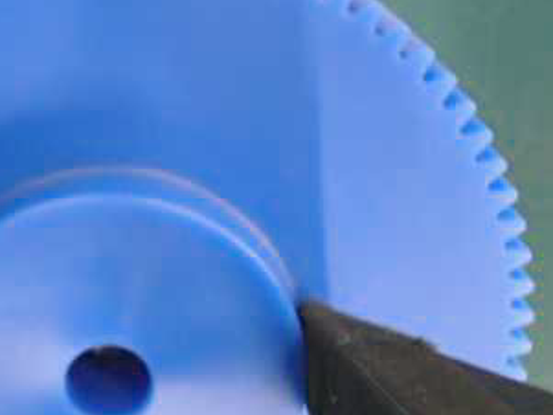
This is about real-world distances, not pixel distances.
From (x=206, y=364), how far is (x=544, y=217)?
0.390 feet

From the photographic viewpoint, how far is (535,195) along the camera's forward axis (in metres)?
0.254

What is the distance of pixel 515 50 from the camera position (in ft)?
0.797

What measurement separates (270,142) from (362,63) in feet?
0.054

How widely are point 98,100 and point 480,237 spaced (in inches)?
2.30

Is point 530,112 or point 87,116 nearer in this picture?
point 87,116

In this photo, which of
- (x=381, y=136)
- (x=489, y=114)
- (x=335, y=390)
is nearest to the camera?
(x=335, y=390)

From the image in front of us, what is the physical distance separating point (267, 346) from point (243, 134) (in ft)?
0.098

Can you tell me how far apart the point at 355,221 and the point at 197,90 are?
0.098 feet

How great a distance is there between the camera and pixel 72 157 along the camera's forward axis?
0.535 feet

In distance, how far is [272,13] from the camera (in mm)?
160

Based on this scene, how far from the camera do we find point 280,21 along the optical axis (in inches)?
6.31

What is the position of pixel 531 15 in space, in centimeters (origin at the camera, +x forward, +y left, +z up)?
(24.1, -5.0, 3.8)

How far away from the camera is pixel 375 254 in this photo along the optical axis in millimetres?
172

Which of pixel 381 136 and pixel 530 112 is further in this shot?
pixel 530 112

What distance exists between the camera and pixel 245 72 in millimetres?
162

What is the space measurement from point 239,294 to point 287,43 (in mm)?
35

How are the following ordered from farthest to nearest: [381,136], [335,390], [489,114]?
[489,114] > [381,136] > [335,390]

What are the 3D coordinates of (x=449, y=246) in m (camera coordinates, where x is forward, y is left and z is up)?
(0.173, -0.025, -0.006)

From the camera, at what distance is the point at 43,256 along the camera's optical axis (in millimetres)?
151

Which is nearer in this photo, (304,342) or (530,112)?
(304,342)

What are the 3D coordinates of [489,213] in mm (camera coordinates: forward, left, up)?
(172, -30, -1)

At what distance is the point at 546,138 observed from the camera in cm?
25.0
